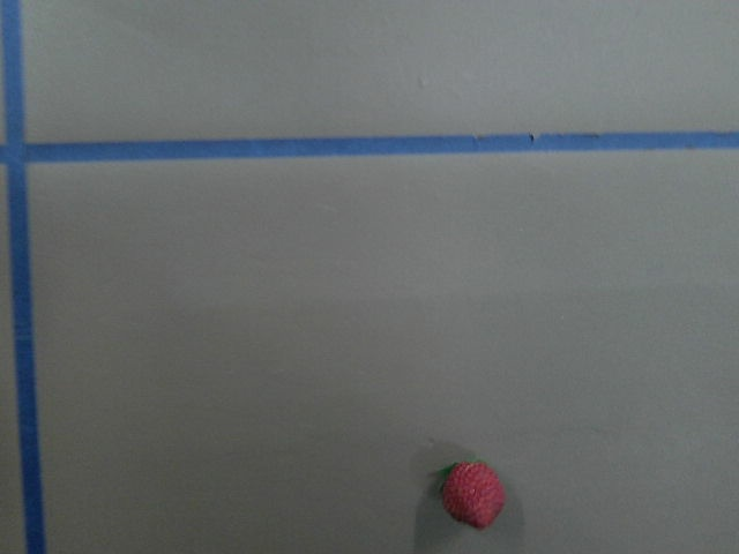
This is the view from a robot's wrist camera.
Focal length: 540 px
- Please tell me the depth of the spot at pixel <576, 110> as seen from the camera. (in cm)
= 29
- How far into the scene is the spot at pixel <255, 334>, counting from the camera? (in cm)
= 28
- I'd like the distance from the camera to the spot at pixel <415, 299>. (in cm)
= 28
